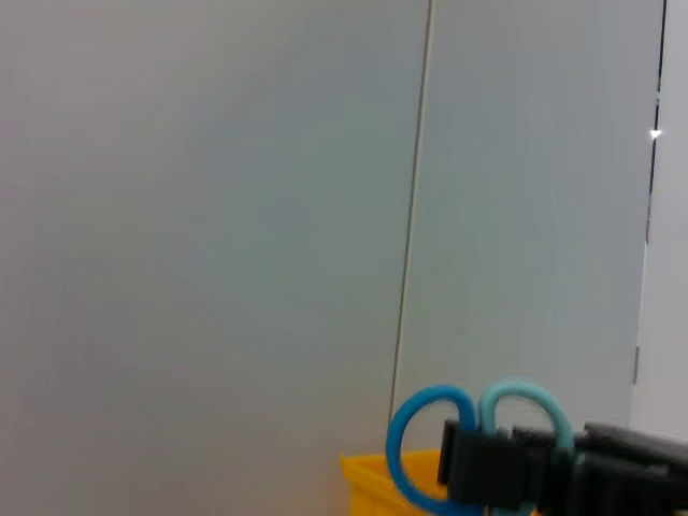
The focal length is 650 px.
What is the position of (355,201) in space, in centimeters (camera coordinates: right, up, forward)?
(1.3, 4.3, 47.1)

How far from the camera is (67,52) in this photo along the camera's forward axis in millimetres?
340

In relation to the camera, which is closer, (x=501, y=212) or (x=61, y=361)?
(x=61, y=361)

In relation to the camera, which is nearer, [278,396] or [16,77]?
[16,77]

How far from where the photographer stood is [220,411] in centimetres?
41.2

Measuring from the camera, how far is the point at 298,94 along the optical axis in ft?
1.418

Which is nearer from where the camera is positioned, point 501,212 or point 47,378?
point 47,378

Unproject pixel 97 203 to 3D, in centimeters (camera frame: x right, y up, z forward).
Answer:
(-12.9, 3.1, 35.4)

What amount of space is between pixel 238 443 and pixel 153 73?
23.2 centimetres

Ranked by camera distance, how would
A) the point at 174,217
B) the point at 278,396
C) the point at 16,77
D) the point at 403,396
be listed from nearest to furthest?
1. the point at 16,77
2. the point at 174,217
3. the point at 278,396
4. the point at 403,396

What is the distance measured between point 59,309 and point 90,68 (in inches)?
5.03

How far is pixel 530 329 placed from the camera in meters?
0.626

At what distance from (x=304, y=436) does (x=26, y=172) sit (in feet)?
0.813

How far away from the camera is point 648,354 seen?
75.3 cm

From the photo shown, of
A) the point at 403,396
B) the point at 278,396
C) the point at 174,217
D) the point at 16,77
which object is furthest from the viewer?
the point at 403,396

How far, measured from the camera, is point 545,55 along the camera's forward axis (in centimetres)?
60.5

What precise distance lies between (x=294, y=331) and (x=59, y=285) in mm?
157

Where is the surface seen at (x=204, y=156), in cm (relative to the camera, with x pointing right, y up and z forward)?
(-7.9, 6.2, 39.3)

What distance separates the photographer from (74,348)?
1.155 feet

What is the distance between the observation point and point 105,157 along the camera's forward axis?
14.01 inches

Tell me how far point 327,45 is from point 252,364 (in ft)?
0.721

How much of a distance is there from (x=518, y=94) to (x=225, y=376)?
363mm

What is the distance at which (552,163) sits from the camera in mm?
628
